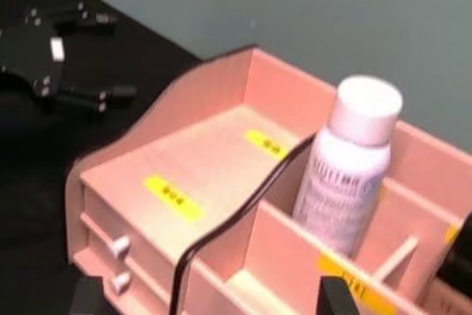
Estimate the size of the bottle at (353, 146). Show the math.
True size ≈ 10.2 cm
Edge pixels: (320, 239), (378, 78)
Size in pixels = sqrt((378 - 320)^2 + (239 - 78)^2) = 171 px
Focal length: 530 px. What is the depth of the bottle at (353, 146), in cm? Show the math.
Depth = focal length * true size / size in pixels = 530 * 10.2 / 171 = 31.6 cm
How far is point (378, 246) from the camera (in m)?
0.352
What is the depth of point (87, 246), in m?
0.420
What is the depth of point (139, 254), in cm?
35.3
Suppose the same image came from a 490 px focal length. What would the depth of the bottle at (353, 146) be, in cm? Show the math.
Depth = focal length * true size / size in pixels = 490 * 10.2 / 171 = 29.2 cm
